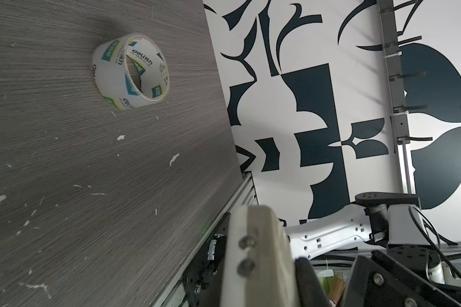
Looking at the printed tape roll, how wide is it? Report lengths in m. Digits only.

0.096

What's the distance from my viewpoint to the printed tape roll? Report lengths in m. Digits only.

0.286

